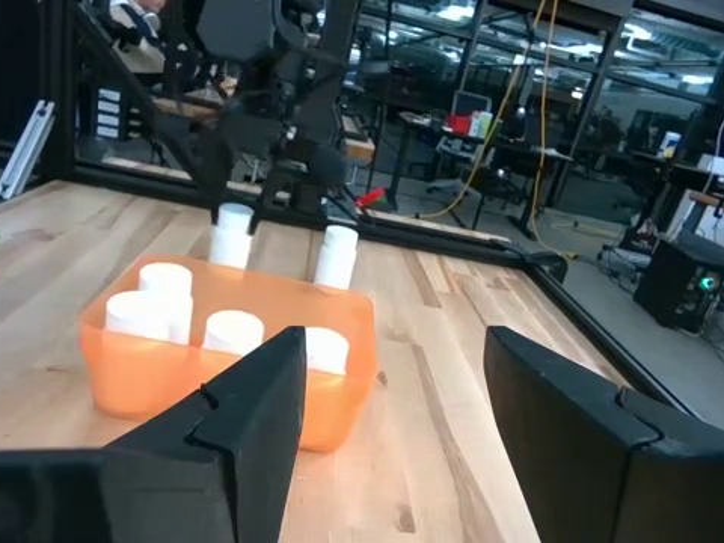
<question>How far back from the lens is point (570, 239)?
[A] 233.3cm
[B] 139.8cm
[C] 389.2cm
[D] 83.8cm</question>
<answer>C</answer>
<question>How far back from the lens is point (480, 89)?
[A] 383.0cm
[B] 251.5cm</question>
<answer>A</answer>
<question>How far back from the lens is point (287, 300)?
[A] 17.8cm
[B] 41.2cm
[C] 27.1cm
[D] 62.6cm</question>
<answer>B</answer>
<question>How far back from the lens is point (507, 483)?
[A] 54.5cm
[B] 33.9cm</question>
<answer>B</answer>
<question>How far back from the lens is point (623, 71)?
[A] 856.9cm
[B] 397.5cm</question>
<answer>B</answer>
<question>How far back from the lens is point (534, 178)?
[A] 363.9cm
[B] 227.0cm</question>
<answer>A</answer>
